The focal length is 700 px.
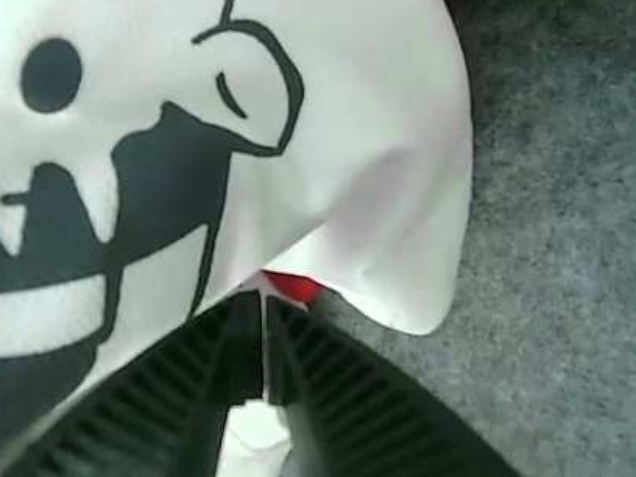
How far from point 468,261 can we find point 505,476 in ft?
0.375

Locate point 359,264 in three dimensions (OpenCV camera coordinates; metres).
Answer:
(0.008, 0.005, 0.144)

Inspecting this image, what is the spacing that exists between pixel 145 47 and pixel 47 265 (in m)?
0.037

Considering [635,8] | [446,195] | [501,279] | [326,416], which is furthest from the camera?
[501,279]

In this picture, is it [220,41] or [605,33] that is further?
[605,33]

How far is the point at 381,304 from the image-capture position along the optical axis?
0.506 feet

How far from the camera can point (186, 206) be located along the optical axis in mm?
115

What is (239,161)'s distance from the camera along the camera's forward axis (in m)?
0.120

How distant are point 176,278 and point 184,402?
0.081 feet

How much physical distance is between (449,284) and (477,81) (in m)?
0.055

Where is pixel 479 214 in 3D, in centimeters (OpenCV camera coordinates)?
(4.4, -0.7, 19.1)

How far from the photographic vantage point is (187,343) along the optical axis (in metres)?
0.114

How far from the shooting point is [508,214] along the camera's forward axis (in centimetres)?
19.0

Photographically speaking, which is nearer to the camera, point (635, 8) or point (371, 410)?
point (371, 410)

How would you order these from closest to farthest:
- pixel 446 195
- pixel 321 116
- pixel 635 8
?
1. pixel 321 116
2. pixel 446 195
3. pixel 635 8

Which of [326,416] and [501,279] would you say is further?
[501,279]

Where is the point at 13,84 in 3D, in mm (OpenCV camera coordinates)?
(-44, -22, 100)

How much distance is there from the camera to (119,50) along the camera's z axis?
107mm

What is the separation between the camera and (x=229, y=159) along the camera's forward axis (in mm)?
119

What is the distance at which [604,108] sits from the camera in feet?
0.589

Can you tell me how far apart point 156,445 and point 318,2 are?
0.078 metres

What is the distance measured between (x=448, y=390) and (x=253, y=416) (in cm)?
5.9

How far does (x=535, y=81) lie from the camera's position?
7.07 inches
